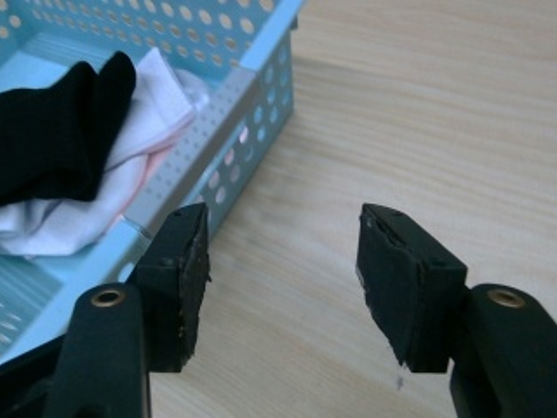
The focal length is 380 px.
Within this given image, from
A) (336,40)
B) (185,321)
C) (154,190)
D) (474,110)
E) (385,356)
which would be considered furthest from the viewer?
(336,40)

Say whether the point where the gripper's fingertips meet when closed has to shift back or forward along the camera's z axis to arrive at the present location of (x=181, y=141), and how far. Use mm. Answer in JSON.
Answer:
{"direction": "forward", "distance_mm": 27}

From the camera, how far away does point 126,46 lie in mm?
285

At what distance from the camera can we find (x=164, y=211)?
132mm

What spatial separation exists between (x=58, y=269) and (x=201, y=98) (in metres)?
0.14

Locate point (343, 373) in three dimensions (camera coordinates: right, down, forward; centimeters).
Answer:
(2.9, 7.4, 17.3)

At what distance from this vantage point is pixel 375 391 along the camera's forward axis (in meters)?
0.17

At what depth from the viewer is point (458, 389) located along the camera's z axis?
6.9 centimetres

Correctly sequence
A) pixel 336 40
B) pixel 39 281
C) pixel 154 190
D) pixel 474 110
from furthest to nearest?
pixel 336 40 > pixel 474 110 > pixel 39 281 > pixel 154 190

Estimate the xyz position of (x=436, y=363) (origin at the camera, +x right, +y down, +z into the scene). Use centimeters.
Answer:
(3.0, 3.0, 7.5)

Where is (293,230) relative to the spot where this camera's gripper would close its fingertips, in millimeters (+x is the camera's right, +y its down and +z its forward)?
(7, 6, 98)

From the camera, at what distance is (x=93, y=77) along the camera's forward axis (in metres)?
0.21

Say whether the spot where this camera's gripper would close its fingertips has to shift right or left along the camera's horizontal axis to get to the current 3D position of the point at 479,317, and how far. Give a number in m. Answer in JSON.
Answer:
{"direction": "right", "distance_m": 0.032}

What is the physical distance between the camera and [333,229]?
0.684 ft

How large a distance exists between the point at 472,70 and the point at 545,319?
0.23 m

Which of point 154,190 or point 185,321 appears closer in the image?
point 185,321

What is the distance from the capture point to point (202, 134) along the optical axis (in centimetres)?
14.1

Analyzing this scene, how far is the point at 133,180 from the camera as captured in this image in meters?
0.21

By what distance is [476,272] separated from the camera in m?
0.19

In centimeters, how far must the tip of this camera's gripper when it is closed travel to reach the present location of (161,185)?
4.9

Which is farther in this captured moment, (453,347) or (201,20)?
(201,20)

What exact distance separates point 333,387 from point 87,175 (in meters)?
0.16

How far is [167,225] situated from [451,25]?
272mm

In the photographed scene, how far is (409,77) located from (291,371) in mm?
198

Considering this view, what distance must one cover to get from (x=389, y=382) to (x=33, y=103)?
0.24 metres

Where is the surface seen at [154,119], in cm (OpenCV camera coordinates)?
(-7.6, -5.5, 22.5)

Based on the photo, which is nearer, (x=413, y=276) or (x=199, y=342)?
(x=413, y=276)
